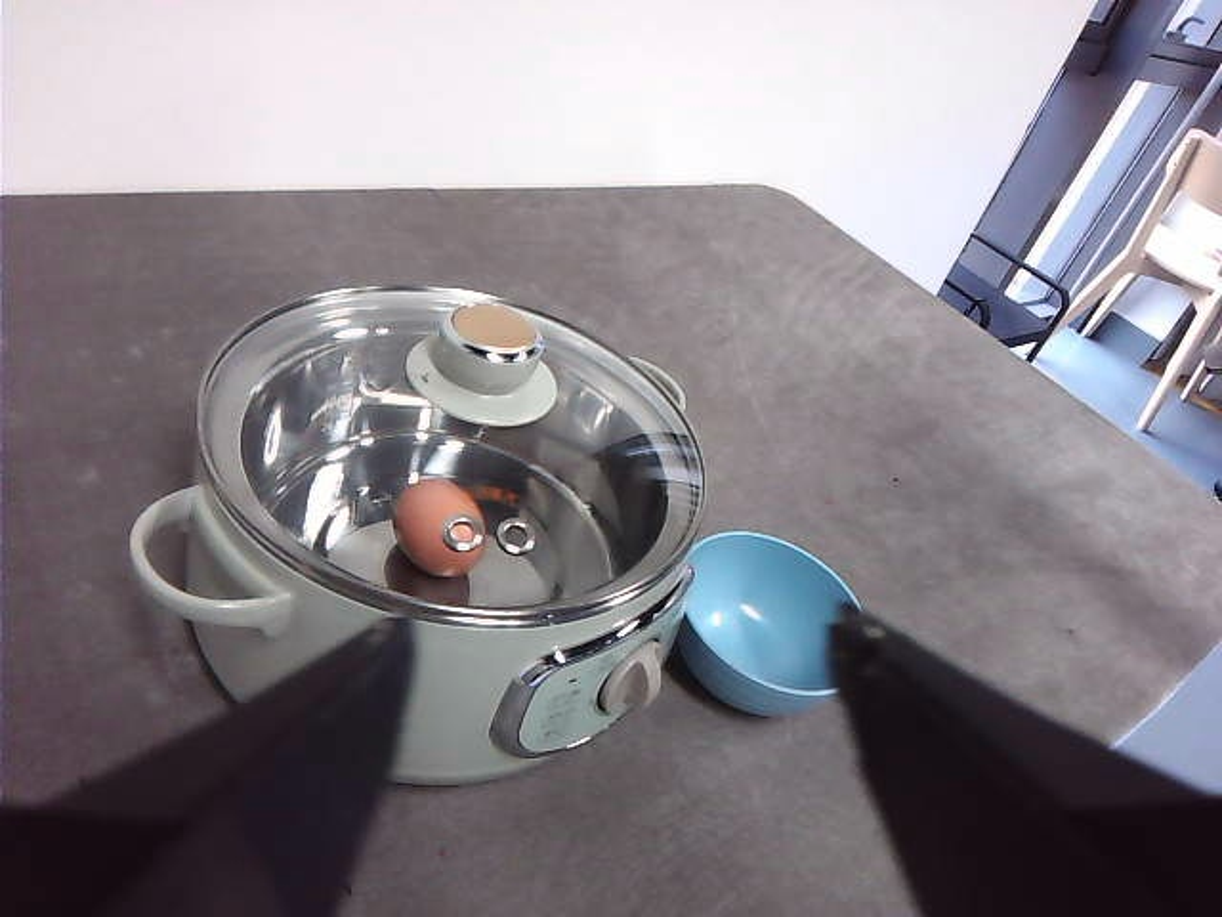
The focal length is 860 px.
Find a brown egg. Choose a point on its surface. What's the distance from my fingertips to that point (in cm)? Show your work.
Where the fingertips would meet: pixel (624, 635), depth ~ 13.3 cm
Brown egg: pixel (438, 528), depth ~ 45.4 cm
Ahead = object depth - fingertip depth = 45.4 - 13.3 = 32.1 cm
Right of the fingertips ~ -9.8 cm
Down from the fingertips ~ 0.9 cm
Total distance = sqrt(ahead**2 + right**2 + down**2) = sqrt(32.1**2 + (-9.8)**2 + 0.9**2) = 33.6 cm
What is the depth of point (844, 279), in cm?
102.9
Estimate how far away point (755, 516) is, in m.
0.647
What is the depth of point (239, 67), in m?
0.730
